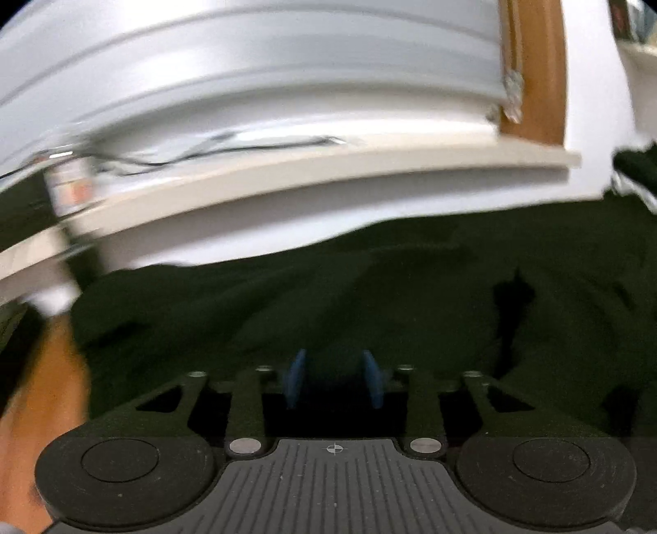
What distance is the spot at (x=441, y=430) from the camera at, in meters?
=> about 0.063 meters
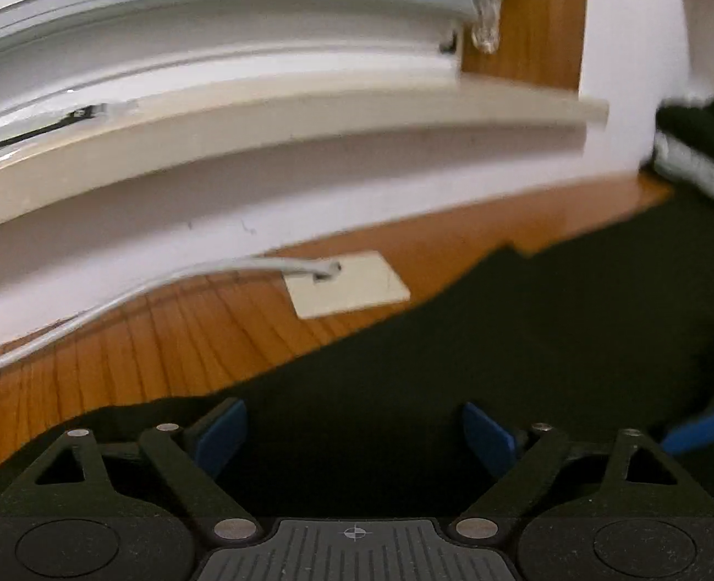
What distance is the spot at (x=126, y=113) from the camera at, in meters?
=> about 0.182 meters
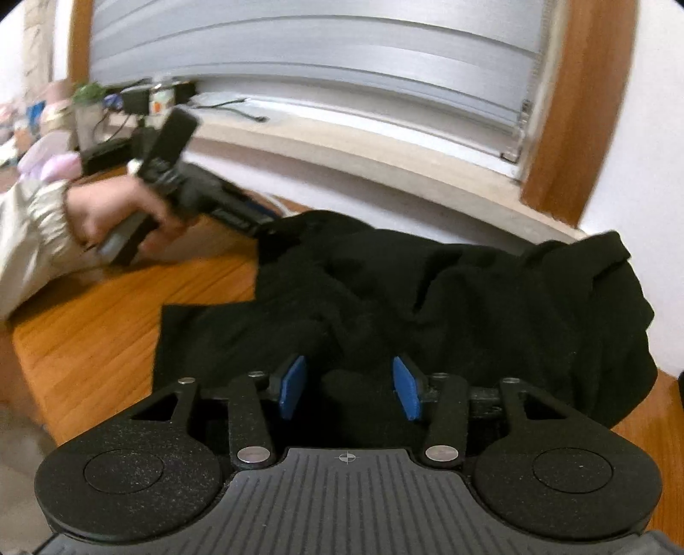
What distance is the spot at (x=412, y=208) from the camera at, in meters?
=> about 0.410 meters
